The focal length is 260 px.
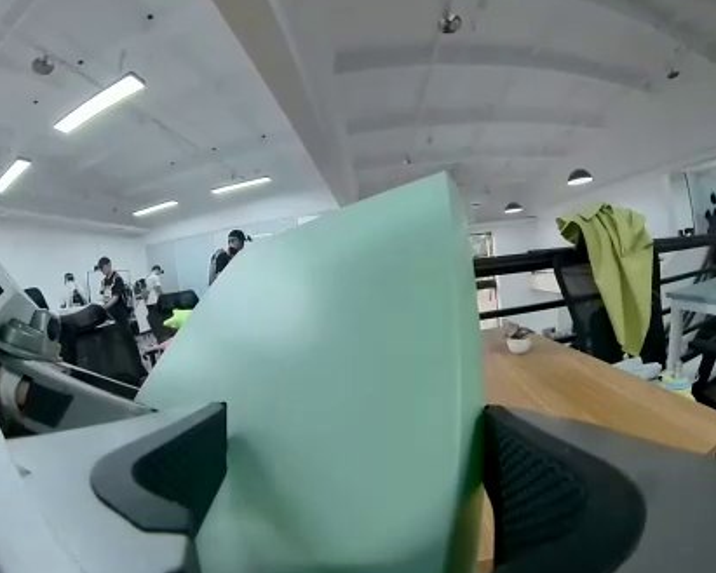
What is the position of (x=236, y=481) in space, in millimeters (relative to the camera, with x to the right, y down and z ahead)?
(-56, 90, 99)

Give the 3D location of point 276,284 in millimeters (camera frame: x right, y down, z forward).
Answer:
(-52, -1, 161)

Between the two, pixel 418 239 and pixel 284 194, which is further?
pixel 284 194

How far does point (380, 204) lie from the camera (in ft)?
0.547

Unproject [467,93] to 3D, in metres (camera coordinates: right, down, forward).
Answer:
(1.706, -2.985, 3.312)

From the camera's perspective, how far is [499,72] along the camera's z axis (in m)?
2.812

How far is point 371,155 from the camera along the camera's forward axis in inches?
200.51

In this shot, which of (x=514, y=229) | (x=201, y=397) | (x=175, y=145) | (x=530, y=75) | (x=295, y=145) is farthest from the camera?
(x=514, y=229)

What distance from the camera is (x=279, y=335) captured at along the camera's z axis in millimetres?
134

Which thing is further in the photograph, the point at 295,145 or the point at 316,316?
the point at 295,145

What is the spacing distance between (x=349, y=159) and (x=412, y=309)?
18.615 ft

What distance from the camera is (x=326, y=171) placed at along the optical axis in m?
2.820

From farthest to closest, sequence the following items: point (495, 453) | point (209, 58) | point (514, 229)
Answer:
point (514, 229) → point (209, 58) → point (495, 453)

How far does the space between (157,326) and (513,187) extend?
321.34 inches

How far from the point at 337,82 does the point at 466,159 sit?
146.36 inches

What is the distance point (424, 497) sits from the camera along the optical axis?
68 millimetres

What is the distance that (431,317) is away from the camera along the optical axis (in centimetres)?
10.6

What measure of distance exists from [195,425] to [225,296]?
125mm

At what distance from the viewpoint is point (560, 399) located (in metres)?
0.392

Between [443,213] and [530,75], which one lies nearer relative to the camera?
[443,213]

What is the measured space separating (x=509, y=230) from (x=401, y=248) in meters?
8.395

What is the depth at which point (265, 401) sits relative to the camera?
115mm
